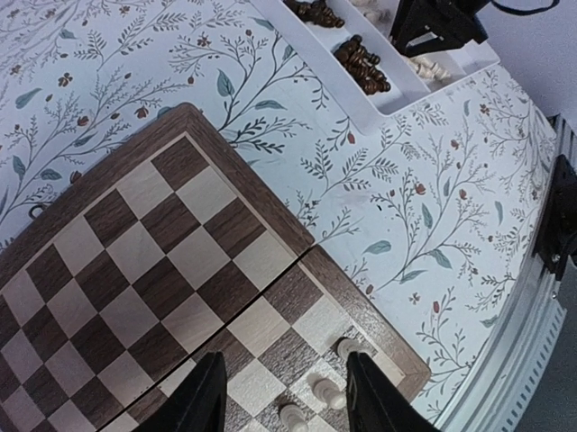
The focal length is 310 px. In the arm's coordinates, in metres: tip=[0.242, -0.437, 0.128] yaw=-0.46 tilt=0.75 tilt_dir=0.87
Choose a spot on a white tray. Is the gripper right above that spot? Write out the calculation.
White tray: at (315, 42)
Where the gripper would land: (255, 334)
Offset right in the picture ≈ 0.045 m
Offset up in the picture ≈ 0.236 m
Picture right, in the arm's axes = (cos(yaw), sin(yaw)) = (cos(-0.46), sin(-0.46)) = (0.896, -0.444)
Picture up, in the arm's axes = (-sin(yaw), cos(yaw)) = (0.444, 0.896)
Move = offset right * picture right + offset up * picture up = 0.045 * (0.896, -0.444) + 0.236 * (0.444, 0.896) = (0.145, 0.191) m
New position = tip + move = (0.242, -0.437) + (0.145, 0.191) = (0.387, -0.246) m
Length of the move = sqrt(0.145^2 + 0.191^2) = 0.240 m
Lined up (within 0.02 m)? 0.240 >= 0.02, so no
